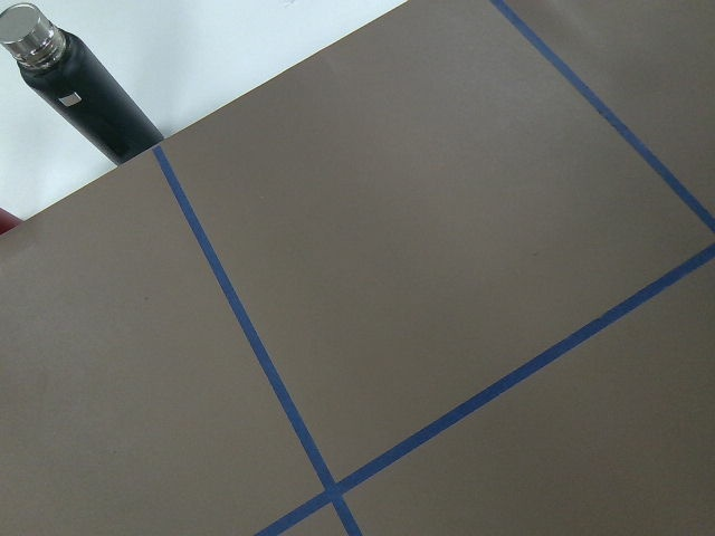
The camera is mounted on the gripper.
**The spot at pixel (x=261, y=309) vs the spot at pixel (x=499, y=480): is the first one nearer the camera?
A: No
B: Yes**
A

**The spot at pixel (x=275, y=132) vs the spot at pixel (x=554, y=374): is the first one nearer the camera?
A: Yes
B: No**
B

**The spot at pixel (x=303, y=55) vs the spot at pixel (x=236, y=419): is the first one nearer the camera?
A: Yes
B: No**
B

**is the camera less than 100 centimetres away from the spot at pixel (x=607, y=475)
A: No
B: Yes**
B

